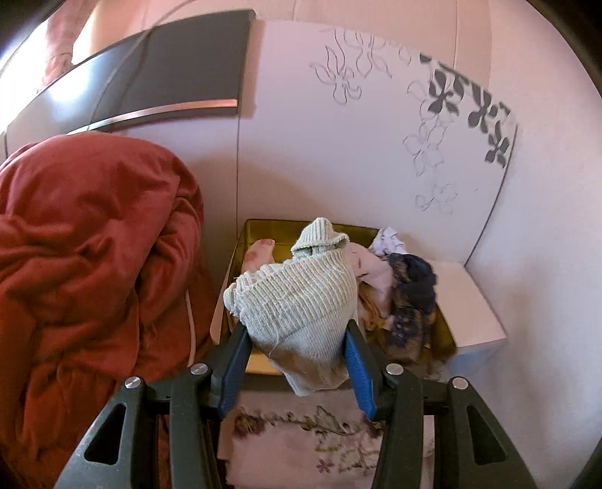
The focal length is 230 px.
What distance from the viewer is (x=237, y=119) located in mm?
302

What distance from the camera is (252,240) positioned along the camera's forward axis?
0.41m

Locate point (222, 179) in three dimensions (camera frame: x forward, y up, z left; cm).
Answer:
(36.4, 13.8, 12.4)

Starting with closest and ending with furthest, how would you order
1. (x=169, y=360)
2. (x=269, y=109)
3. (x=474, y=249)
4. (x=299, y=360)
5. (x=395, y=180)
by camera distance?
(x=299, y=360) → (x=169, y=360) → (x=269, y=109) → (x=395, y=180) → (x=474, y=249)

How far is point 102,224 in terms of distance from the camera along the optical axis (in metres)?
0.18

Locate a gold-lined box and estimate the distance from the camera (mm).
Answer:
(259, 229), 407 mm

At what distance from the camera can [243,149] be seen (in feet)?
1.10

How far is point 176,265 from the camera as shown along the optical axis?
25.6 cm

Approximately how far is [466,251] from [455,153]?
0.25 metres

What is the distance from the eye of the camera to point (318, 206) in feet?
1.30

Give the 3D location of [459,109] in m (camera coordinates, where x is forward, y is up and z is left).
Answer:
(0.267, 0.267, -0.286)

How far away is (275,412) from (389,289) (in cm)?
26.9

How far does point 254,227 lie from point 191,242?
0.444ft

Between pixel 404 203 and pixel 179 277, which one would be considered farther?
pixel 404 203

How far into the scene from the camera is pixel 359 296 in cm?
28.8

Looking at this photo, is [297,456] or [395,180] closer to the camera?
[297,456]

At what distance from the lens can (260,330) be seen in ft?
0.32

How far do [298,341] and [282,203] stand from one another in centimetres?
32.7

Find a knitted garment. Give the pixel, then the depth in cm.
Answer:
(301, 296), 10.0 cm
